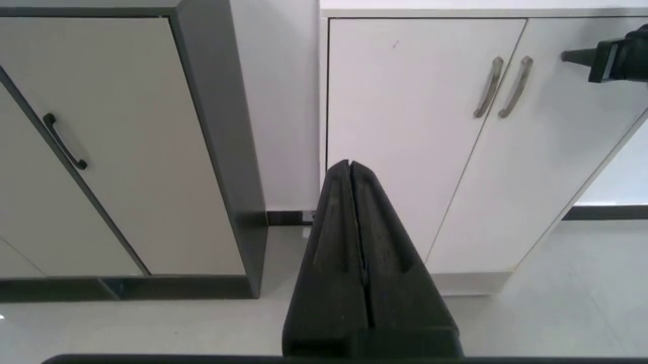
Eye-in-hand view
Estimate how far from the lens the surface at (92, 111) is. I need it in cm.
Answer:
46.7 cm
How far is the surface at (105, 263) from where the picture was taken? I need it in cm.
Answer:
74.8 cm
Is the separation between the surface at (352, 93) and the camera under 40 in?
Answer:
yes
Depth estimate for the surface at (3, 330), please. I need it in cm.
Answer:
84.3 cm
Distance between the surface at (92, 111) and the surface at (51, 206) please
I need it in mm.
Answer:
265 mm
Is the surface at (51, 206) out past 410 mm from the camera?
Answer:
yes
